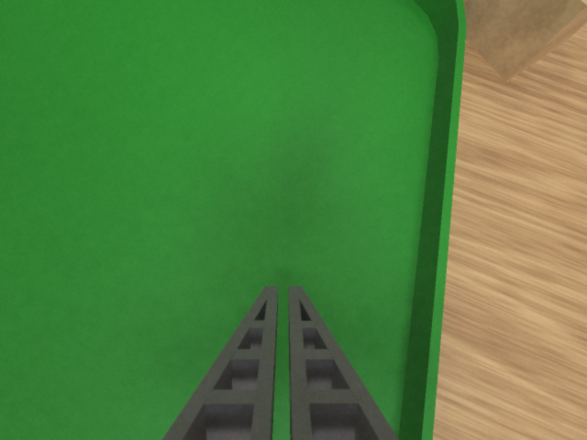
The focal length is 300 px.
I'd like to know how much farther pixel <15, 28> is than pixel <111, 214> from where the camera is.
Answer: Depth difference is 2.2 cm.
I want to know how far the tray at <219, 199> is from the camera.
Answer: Somewhere near 13.7 cm.
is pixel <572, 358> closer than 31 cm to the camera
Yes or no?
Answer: Yes.
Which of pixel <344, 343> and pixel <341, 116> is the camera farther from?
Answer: Pixel <341, 116>, it's more distant.
